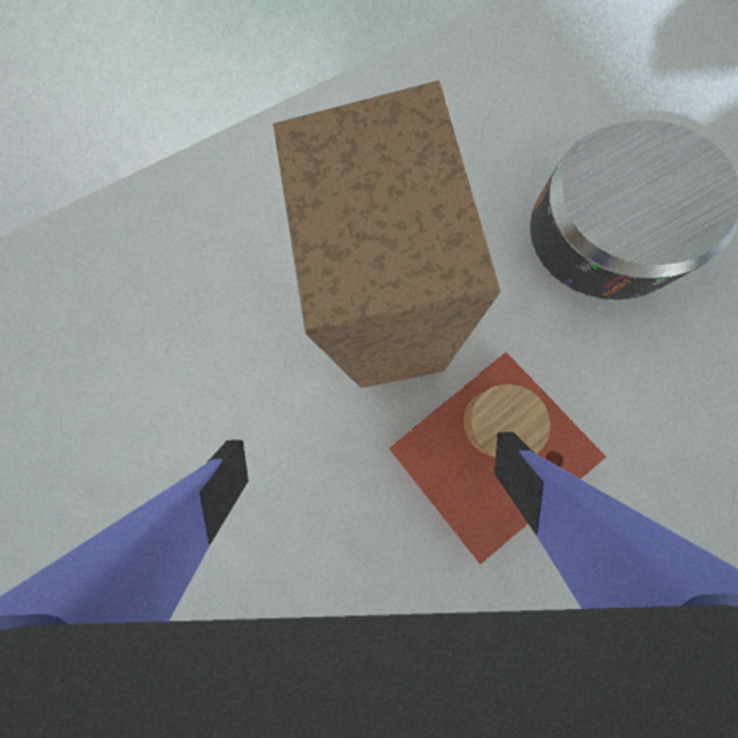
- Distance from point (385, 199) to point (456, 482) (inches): 5 inches
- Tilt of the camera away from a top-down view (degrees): 12°
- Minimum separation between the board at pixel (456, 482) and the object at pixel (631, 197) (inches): 2 inches
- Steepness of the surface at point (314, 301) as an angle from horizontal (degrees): 0°
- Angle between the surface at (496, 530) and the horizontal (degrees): 0°
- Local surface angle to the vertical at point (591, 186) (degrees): 90°
